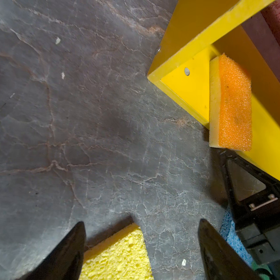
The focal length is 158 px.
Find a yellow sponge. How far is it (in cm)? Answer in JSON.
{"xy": [121, 254], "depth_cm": 13.8}
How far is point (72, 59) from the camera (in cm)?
14.5
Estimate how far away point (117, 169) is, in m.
0.158
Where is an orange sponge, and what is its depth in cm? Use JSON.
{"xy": [234, 106], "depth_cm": 21.4}
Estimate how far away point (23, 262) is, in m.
0.116
